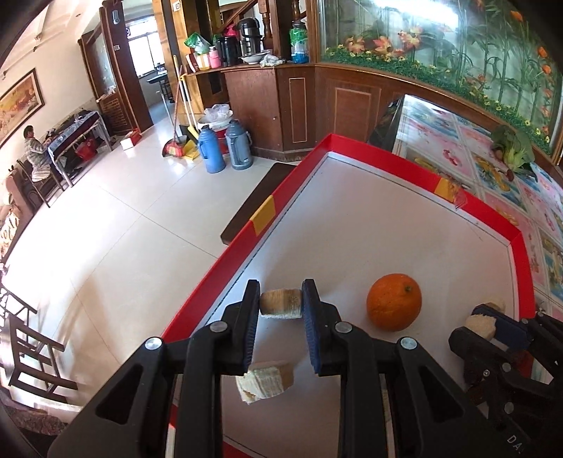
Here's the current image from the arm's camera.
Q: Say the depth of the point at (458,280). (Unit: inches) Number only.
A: 5.1
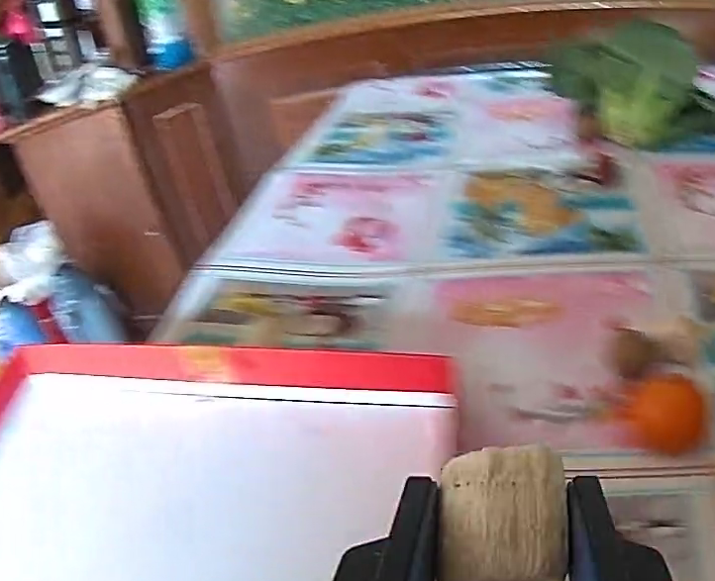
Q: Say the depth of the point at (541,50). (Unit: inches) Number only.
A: 47.9
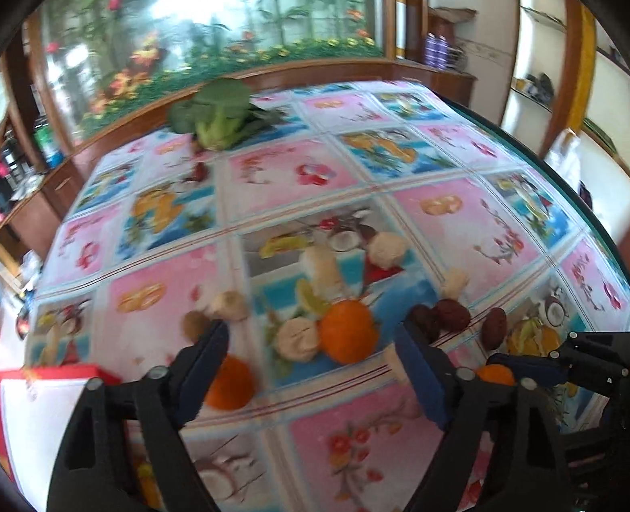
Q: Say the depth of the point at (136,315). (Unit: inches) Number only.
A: 6.3
